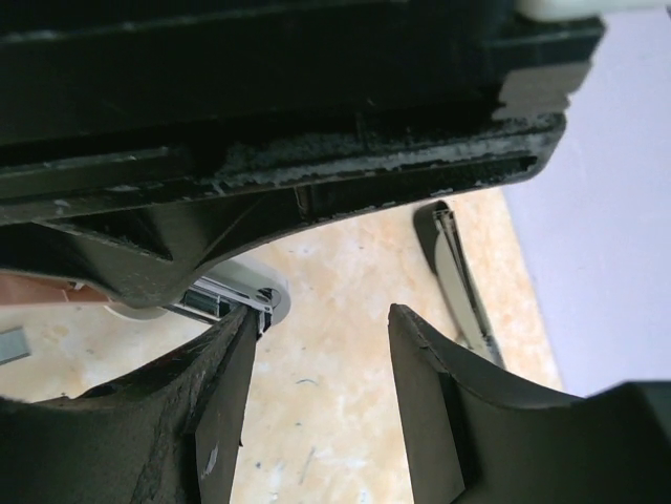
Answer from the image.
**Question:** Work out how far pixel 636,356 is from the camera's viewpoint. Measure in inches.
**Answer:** 19.3 inches.

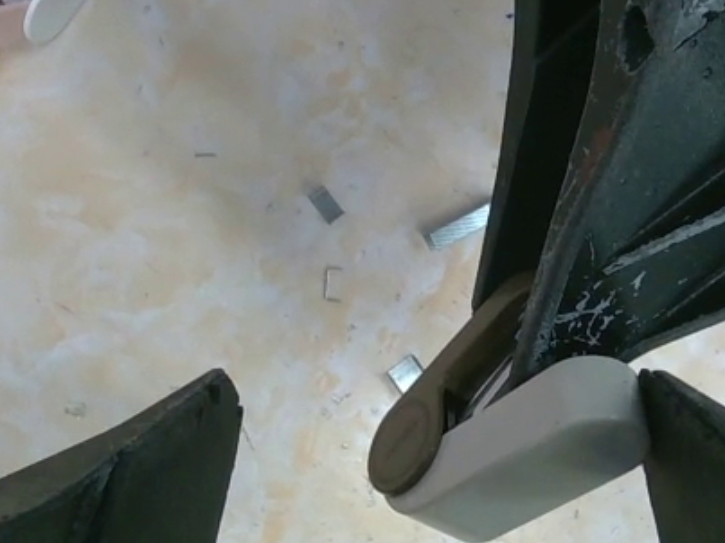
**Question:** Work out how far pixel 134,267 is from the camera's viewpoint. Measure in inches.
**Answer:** 10.6 inches.

